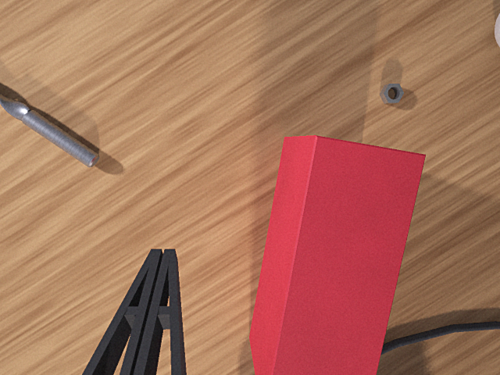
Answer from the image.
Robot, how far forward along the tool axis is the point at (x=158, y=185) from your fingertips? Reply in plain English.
The axial distance from the jaws to the point at (x=158, y=185) is 0.110 metres.
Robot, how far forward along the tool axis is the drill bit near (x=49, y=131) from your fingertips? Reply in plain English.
The axial distance from the jaws to the drill bit near (x=49, y=131) is 0.118 metres.
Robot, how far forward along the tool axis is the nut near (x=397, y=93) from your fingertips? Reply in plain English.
The axial distance from the jaws to the nut near (x=397, y=93) is 0.157 metres.
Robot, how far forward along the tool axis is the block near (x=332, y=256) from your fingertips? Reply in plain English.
The axial distance from the jaws to the block near (x=332, y=256) is 0.037 metres.
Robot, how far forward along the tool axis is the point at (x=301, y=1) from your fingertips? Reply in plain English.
The axial distance from the jaws to the point at (x=301, y=1) is 0.190 metres.
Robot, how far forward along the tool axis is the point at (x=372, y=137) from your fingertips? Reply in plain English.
The axial distance from the jaws to the point at (x=372, y=137) is 0.141 metres.
